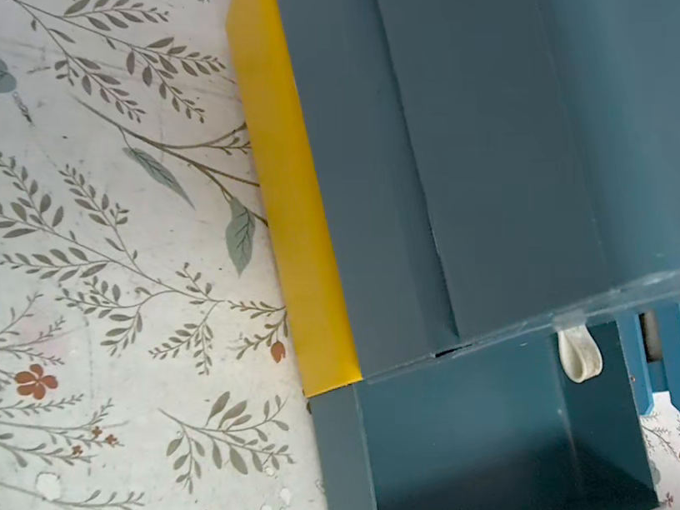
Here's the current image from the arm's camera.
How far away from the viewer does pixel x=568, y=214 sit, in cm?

Maybe 12.1 cm.

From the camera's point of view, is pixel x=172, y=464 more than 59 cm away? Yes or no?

No.

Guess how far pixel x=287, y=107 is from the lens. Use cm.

About 27.2 cm from the camera.

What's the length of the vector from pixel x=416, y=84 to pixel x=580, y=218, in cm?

roughly 7.7 cm

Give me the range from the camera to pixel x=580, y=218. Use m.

0.118 m from the camera.

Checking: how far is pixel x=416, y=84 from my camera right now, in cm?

It's about 17.7 cm away.

